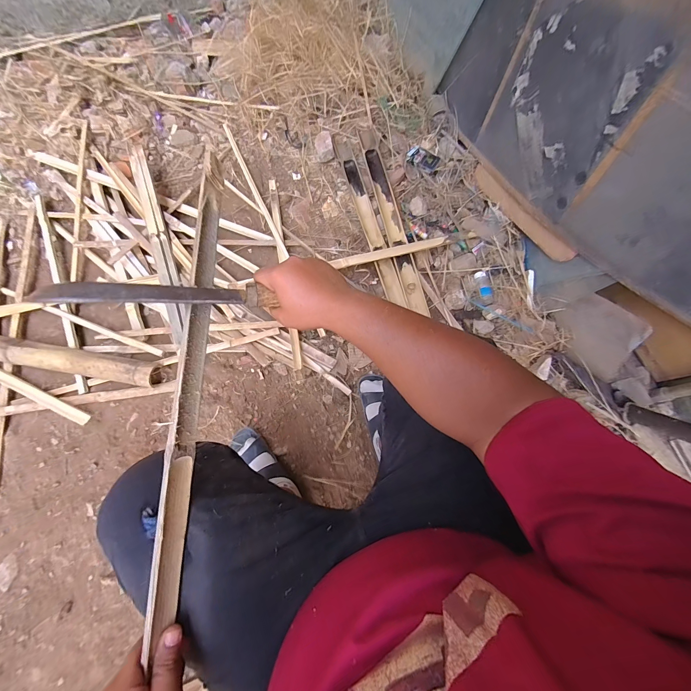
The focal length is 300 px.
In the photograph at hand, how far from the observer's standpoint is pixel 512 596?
22.3cm

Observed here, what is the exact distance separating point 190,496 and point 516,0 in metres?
1.33

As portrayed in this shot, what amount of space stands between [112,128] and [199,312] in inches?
48.83

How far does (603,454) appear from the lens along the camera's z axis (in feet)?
0.76

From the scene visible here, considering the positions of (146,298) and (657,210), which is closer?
(146,298)

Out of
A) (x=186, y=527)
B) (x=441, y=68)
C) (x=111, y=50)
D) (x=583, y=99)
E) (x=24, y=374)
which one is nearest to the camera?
(x=186, y=527)

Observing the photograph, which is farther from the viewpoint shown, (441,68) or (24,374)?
(441,68)

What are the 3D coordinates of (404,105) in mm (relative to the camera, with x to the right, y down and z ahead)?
(216, -884, 1106)

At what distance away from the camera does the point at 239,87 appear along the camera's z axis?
112.7 cm

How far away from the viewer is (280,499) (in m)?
0.41

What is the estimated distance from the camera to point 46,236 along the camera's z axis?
3.198ft

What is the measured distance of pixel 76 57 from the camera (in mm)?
1210

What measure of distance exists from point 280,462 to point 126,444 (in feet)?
1.38

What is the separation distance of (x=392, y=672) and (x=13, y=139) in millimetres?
1830

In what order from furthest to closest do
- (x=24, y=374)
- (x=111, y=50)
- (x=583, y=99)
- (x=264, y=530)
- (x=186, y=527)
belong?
(x=111, y=50) → (x=24, y=374) → (x=583, y=99) → (x=264, y=530) → (x=186, y=527)

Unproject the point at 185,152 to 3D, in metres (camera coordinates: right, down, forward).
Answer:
(-0.596, -0.719, 1.119)

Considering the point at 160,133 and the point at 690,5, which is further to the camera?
the point at 160,133

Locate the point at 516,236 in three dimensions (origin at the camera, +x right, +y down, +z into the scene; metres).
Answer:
(0.514, -0.327, 0.905)

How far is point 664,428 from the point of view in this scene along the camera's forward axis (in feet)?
2.20

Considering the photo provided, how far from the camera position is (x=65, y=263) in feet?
3.26

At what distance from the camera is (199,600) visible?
323 millimetres

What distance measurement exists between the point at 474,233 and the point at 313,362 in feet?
2.04

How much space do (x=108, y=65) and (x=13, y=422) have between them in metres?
1.40
